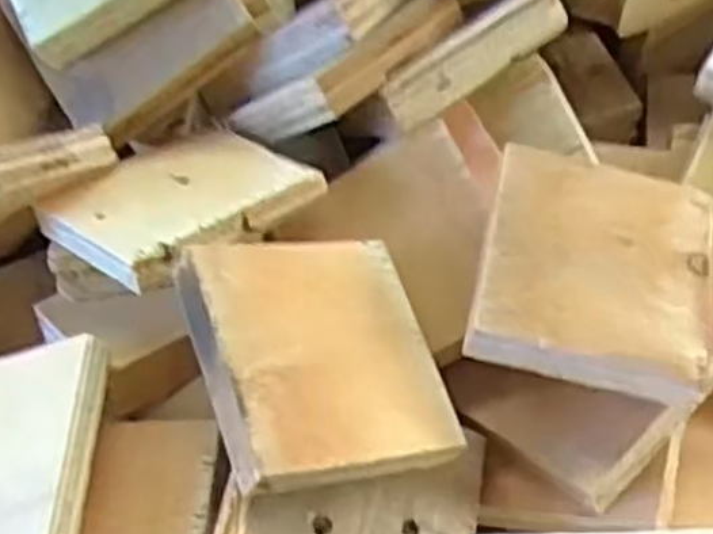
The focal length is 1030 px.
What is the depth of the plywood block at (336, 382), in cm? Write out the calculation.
Edges: (278, 242), (352, 481)
Physical size ~ 9.0 cm
Size in pixels = sqrt((352 - 278)**2 + (481 - 242)**2) = 250 px
Distance from the camera = focal length * physical size / size in pixels = 1030 * 9.0 / 250 = 37.1 cm
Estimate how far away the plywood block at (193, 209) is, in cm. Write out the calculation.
Edges: (36, 212), (326, 185)
Physical size ~ 11.9 cm
Size in pixels = sqrt((326 - 36)**2 + (212 - 185)**2) = 291 px
Distance from the camera = focal length * physical size / size in pixels = 1030 * 11.9 / 291 = 42.1 cm
